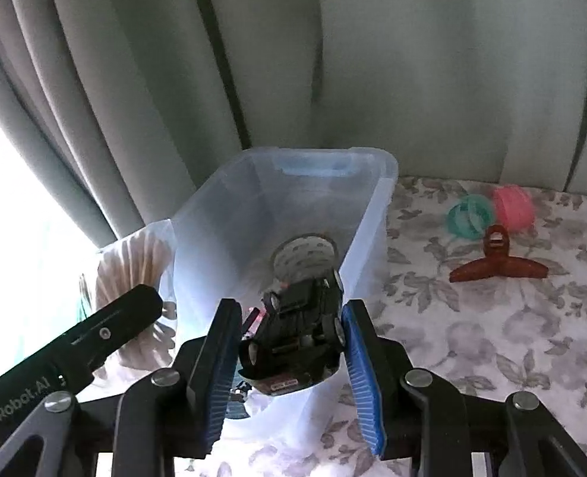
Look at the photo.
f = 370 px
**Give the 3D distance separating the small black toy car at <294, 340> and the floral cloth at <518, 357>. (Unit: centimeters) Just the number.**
31.9

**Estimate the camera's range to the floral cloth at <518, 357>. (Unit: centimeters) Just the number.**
31.5

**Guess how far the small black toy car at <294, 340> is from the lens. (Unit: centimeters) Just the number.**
11.8

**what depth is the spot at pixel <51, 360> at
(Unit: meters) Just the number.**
0.093

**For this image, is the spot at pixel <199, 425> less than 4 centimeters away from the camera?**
no

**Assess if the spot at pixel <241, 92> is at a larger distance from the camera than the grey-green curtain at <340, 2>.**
yes

